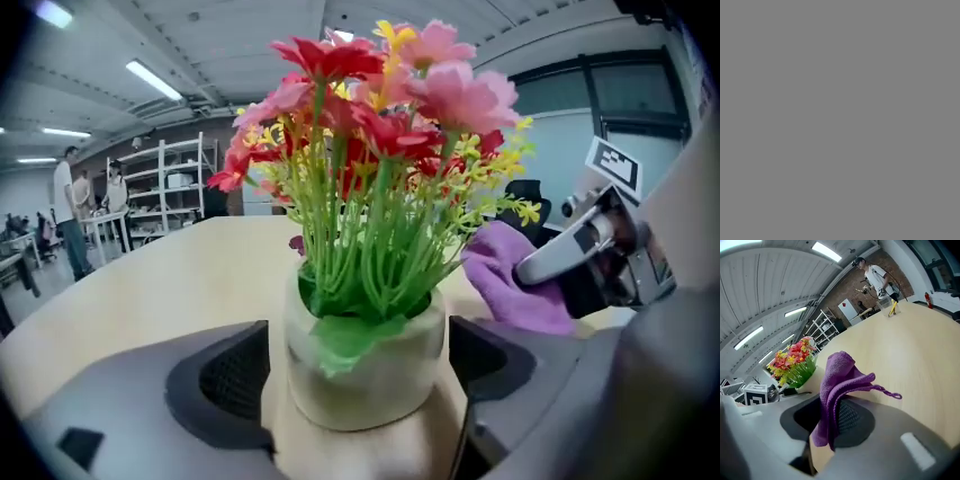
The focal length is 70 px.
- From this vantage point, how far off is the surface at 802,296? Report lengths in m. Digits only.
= 2.39
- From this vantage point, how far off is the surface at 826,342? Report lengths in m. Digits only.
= 5.42
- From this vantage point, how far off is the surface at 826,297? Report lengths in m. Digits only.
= 3.29
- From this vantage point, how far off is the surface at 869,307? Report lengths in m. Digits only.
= 2.88
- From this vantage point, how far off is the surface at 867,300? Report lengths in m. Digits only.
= 2.68
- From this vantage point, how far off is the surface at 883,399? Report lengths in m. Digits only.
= 0.13
